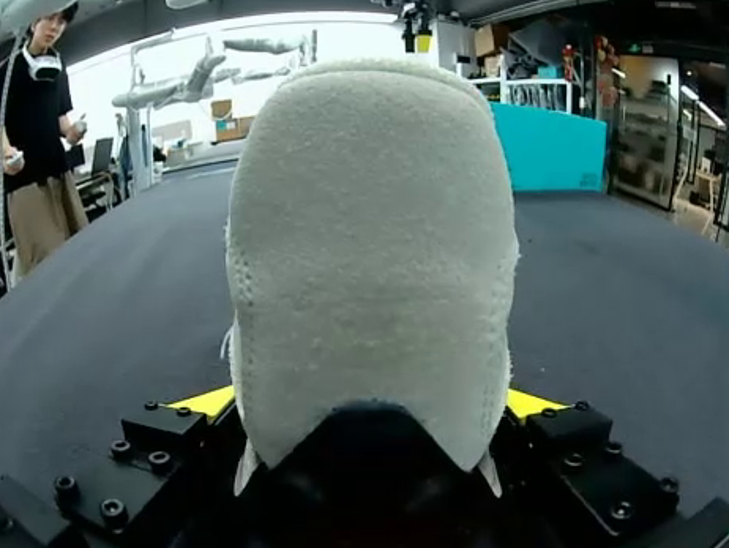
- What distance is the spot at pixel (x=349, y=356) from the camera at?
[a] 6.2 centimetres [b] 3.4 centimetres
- a
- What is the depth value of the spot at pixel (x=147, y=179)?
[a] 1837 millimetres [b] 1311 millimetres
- a
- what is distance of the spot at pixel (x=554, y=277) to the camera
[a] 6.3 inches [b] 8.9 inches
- b
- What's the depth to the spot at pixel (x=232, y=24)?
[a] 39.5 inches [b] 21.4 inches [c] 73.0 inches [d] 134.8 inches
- d
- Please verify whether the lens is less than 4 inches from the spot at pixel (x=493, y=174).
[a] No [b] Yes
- b
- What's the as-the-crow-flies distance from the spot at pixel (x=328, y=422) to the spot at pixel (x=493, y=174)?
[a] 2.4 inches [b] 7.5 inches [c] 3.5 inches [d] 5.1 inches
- a
